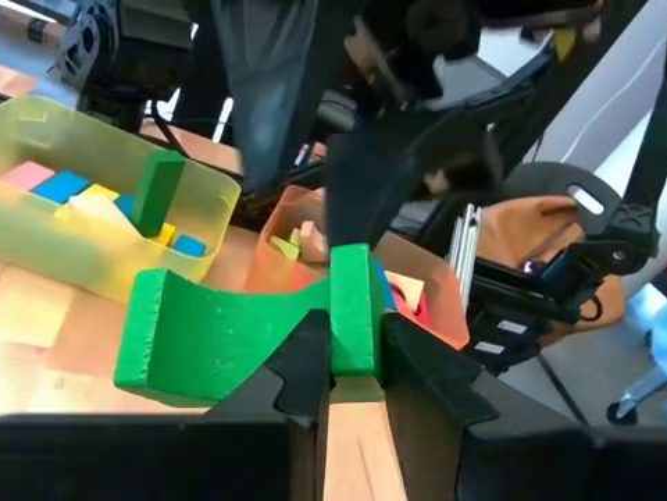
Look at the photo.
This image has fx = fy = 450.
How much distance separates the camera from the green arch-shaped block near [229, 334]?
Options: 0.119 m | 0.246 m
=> 0.119 m
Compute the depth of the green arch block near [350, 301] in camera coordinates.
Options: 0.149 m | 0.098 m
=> 0.098 m
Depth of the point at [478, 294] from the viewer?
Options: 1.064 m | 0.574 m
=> 0.574 m
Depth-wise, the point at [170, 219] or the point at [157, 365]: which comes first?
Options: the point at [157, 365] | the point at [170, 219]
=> the point at [157, 365]
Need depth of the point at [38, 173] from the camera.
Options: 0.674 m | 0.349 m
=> 0.349 m
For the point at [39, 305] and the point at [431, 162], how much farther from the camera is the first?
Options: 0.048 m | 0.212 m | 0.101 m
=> 0.101 m
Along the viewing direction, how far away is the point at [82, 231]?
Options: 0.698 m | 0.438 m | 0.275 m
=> 0.275 m
